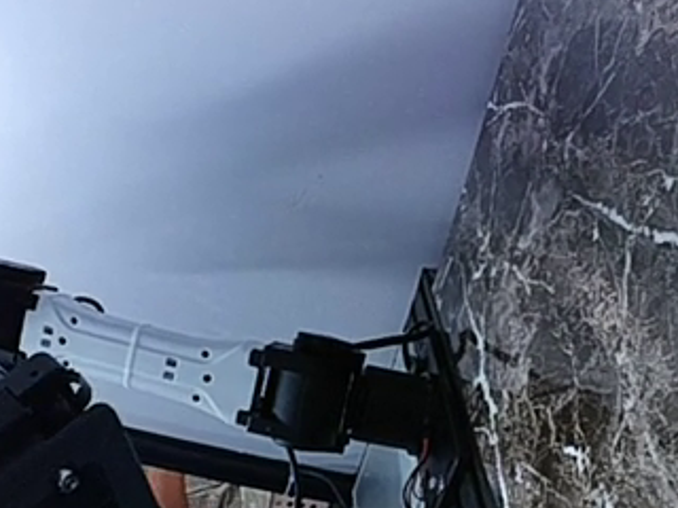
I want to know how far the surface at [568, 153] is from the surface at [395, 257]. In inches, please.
It comes to 13.3 inches.
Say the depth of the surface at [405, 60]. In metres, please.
The surface at [405, 60] sits about 0.676 metres away.
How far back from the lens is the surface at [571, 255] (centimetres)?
39.5 centimetres or so.
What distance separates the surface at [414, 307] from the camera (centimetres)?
The depth is 75.8 centimetres.
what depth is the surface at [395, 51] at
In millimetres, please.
The depth is 674 millimetres.
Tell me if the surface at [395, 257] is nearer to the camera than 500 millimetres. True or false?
False
